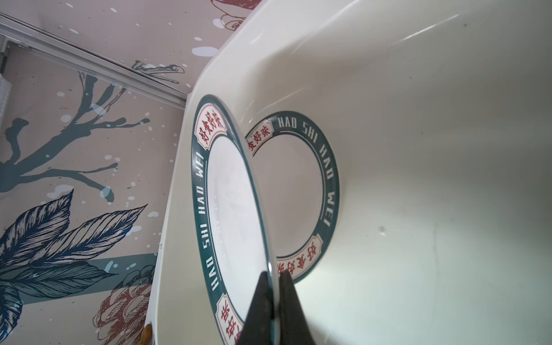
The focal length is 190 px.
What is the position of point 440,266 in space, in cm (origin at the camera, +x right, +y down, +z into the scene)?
(10.2, 5.6, 11.9)

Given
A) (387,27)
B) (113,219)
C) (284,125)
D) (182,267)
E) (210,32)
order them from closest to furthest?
1. (387,27)
2. (284,125)
3. (182,267)
4. (210,32)
5. (113,219)

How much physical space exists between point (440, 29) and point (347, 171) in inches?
4.44

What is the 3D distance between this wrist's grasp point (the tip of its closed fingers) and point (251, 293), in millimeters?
65

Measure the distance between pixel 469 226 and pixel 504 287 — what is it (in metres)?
0.029

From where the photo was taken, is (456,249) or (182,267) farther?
(182,267)

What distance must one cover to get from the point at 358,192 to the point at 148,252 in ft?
2.182

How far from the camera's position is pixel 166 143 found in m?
0.608

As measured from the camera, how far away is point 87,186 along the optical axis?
495 mm

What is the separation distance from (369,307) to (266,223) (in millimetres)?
122

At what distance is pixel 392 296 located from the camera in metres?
0.137

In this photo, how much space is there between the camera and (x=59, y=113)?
1.490ft

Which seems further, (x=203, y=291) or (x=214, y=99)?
(x=203, y=291)

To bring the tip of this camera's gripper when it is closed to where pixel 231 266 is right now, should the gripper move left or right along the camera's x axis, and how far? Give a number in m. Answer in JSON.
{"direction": "left", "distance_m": 0.038}

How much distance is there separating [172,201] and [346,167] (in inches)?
8.70

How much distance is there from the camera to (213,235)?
0.199m

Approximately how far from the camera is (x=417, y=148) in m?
0.137

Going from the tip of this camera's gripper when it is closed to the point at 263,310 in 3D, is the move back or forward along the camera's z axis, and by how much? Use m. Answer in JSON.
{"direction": "back", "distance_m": 0.025}

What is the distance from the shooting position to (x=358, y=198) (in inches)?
6.43

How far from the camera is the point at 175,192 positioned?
26.1 centimetres

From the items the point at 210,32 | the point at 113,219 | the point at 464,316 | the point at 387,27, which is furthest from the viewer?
the point at 113,219

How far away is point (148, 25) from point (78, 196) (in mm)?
429

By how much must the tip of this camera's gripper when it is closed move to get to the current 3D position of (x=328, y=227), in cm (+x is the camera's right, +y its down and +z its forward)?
(5.0, -0.1, 8.4)

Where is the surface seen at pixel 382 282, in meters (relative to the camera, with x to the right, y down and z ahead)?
(0.079, 0.078, 0.142)

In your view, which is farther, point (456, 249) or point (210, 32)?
point (210, 32)

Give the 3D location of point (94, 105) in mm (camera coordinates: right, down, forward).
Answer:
(-460, -154, 492)

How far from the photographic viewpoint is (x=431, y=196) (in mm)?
128
